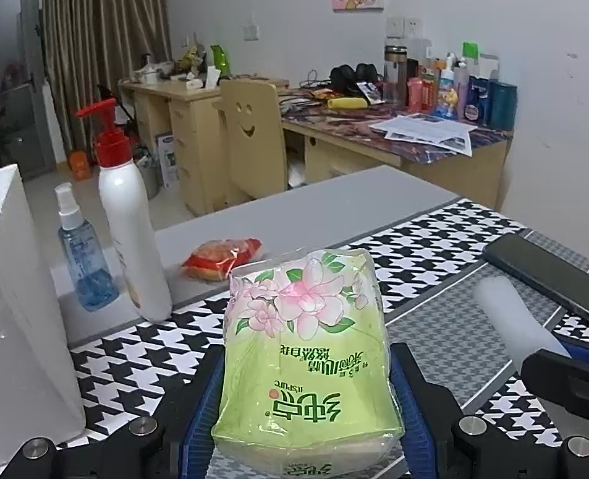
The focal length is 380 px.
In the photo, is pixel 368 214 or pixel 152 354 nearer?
pixel 152 354

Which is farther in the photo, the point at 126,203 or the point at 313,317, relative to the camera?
the point at 126,203

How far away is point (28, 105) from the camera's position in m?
2.844

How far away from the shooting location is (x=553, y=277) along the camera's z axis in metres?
0.350

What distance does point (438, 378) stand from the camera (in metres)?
0.269

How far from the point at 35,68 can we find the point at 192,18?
5.341 feet

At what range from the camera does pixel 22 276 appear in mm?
205

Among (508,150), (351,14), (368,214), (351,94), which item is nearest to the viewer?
(368,214)

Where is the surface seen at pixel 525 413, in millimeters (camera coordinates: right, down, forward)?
(175, 131, 229)

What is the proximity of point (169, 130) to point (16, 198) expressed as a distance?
243.7cm

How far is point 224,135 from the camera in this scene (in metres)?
1.406

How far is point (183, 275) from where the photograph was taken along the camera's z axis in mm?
400

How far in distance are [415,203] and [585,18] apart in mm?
873

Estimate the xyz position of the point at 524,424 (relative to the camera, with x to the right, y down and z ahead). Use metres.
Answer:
(0.170, 0.136, 0.219)

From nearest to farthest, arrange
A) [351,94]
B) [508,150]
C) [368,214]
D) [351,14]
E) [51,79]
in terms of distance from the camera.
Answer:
[368,214]
[508,150]
[351,94]
[351,14]
[51,79]

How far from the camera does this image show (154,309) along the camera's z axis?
0.326m

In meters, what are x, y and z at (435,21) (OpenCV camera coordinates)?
(0.488, -0.772, 1.119)

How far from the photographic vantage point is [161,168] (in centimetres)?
247.8

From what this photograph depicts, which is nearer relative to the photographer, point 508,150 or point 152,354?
point 152,354

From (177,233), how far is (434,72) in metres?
1.042

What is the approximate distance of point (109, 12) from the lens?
2.803 meters

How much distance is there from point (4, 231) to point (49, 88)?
374.4cm

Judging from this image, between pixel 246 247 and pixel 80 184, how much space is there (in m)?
3.029
